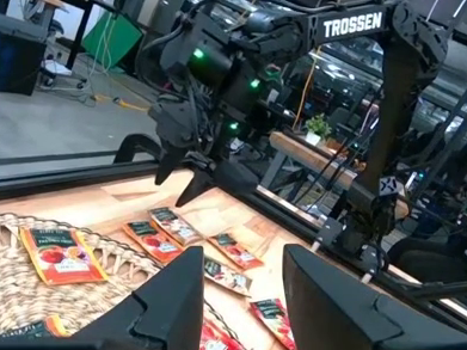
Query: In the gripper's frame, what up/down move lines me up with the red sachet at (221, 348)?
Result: 195 mm down
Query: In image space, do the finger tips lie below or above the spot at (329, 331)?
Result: Above
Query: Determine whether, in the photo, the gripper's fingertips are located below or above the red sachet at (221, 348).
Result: Above
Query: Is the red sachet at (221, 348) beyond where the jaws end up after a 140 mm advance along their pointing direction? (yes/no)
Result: Yes
